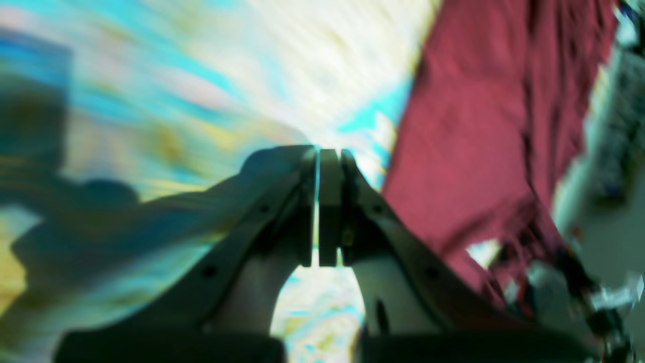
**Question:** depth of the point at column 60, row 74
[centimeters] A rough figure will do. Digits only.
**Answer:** 6

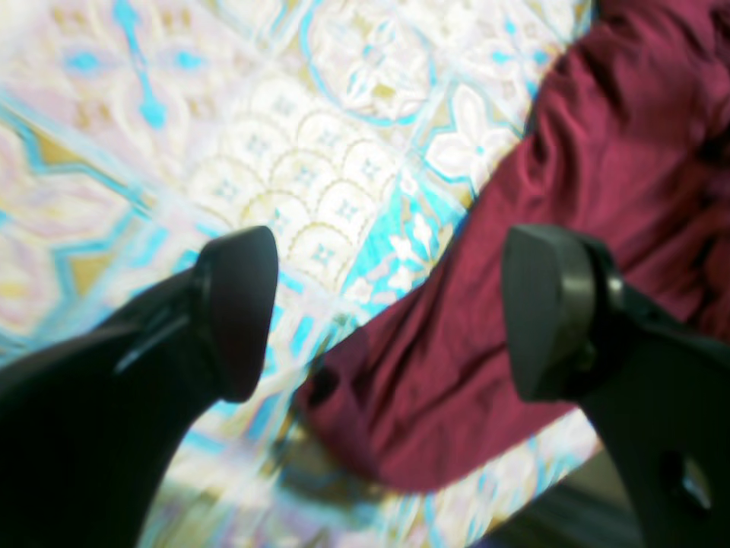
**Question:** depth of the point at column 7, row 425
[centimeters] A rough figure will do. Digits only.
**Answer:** 5

